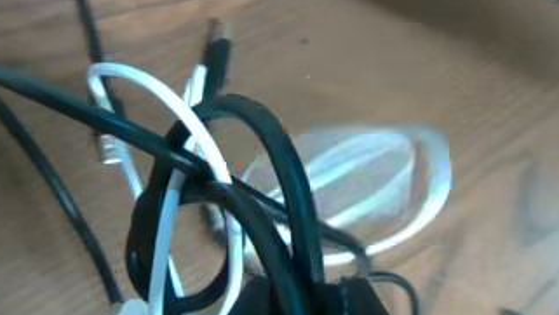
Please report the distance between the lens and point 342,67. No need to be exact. Approximately 34 cm
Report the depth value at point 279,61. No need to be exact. Approximately 32 cm
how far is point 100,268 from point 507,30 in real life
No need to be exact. Approximately 33 cm
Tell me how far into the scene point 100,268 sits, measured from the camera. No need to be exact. Approximately 26 cm
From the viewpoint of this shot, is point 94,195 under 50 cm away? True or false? True
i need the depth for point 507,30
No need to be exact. Approximately 41 cm
